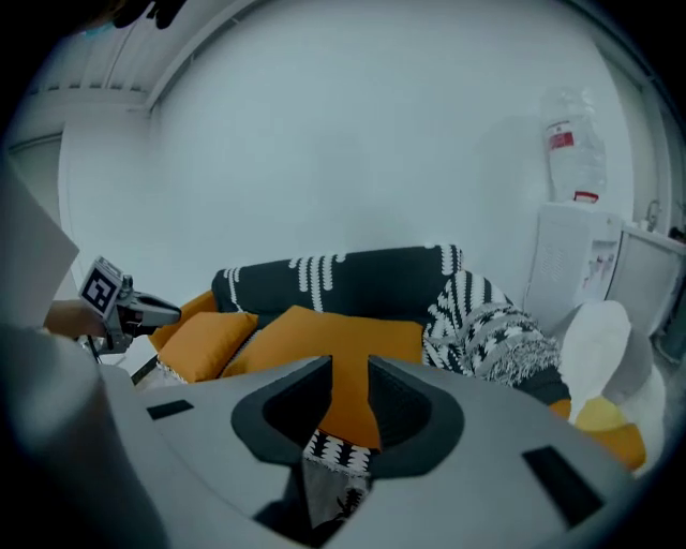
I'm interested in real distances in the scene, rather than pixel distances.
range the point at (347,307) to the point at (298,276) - 283 millimeters
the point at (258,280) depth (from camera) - 856 millimeters
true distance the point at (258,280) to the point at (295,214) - 424 millimeters
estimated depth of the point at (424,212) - 589 millimeters
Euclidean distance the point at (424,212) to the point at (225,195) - 1094 millimeters
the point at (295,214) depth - 739 millimeters
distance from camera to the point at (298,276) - 774 millimeters
